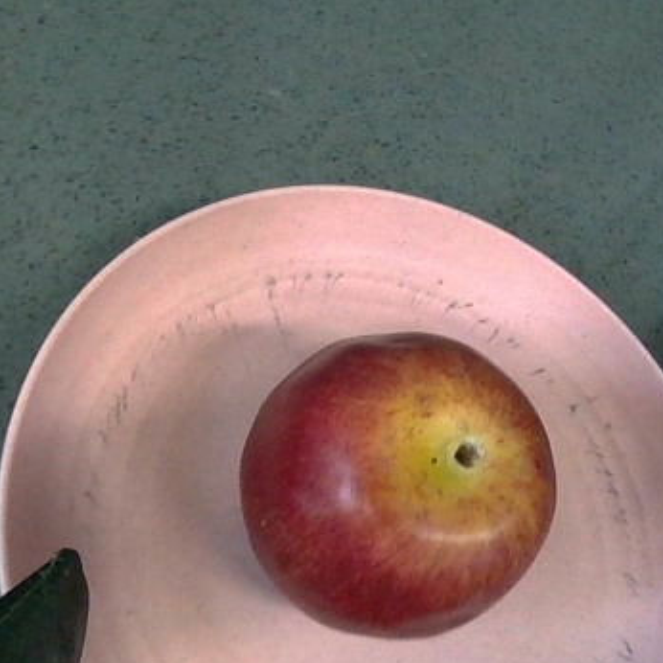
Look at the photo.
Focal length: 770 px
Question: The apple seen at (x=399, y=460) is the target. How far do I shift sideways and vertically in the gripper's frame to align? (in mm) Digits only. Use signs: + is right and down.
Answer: [9, 23]

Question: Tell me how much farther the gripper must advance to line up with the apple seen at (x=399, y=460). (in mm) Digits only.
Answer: 66

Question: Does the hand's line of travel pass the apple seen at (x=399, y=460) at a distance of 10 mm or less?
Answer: no

